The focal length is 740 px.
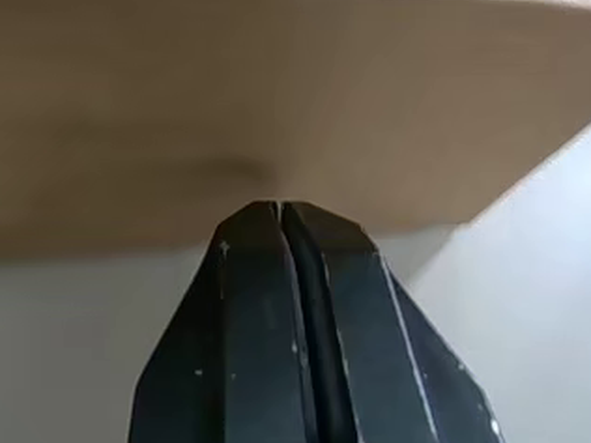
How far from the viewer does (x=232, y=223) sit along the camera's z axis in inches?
3.27

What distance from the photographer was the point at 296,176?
0.106 metres

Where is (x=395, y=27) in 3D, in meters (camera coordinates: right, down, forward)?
(0.011, -0.022, 0.084)

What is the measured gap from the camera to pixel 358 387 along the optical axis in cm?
6.3

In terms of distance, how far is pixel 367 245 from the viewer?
0.079 m

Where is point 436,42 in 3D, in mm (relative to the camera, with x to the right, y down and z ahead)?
(17, -22, 90)

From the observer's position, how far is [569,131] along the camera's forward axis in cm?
12.9

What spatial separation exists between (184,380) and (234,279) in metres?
0.012

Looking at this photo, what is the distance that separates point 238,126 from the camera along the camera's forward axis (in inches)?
3.56

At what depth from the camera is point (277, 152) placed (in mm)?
98

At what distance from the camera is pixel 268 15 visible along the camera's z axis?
75 millimetres

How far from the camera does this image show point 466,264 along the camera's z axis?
6.33 inches

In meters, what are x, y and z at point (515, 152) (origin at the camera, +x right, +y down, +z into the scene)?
(0.038, -0.012, 0.130)
